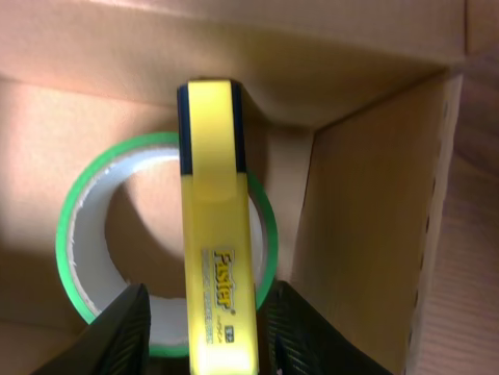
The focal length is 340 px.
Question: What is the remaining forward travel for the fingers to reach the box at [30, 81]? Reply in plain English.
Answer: Around 11.2 cm forward.

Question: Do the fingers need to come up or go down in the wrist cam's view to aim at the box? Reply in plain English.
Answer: Move the hand up.

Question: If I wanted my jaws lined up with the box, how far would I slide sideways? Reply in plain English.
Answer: Estimate: 9.4 cm to the left.

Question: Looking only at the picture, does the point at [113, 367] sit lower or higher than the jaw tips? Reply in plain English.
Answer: In the picture, the point at [113, 367] appears lower than the jaw tips.

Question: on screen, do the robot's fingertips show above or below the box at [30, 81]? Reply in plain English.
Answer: The robot's fingertips appear below the box at [30, 81] in the image.

